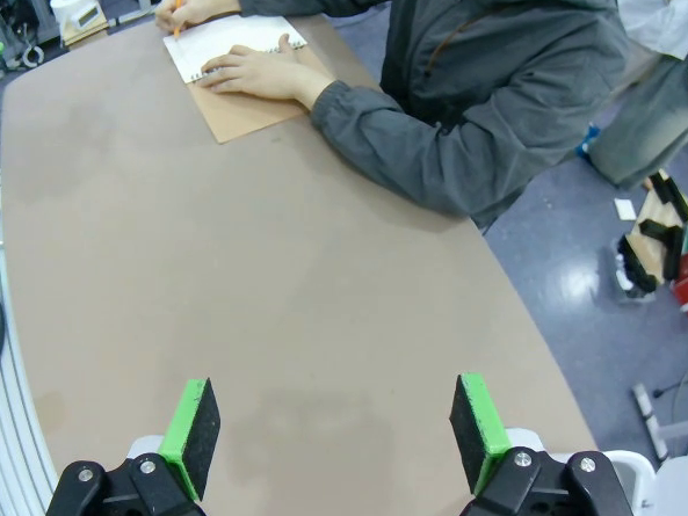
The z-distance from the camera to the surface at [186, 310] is 44.2 cm.
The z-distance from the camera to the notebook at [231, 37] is 62.2 cm.
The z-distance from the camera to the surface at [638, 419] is 138.3 cm.
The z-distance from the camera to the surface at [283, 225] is 49.9 cm.
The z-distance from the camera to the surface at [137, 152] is 51.4 cm.
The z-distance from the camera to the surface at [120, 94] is 55.2 cm.
